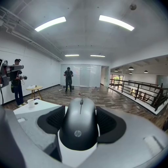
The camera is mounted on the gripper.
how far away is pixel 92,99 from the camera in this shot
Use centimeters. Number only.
226.7
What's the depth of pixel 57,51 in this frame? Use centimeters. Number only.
342.2
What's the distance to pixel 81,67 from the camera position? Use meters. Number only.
4.475
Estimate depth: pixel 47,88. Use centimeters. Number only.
310.4
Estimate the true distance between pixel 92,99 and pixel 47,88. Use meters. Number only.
3.254
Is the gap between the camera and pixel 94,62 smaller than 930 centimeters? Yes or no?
Yes.
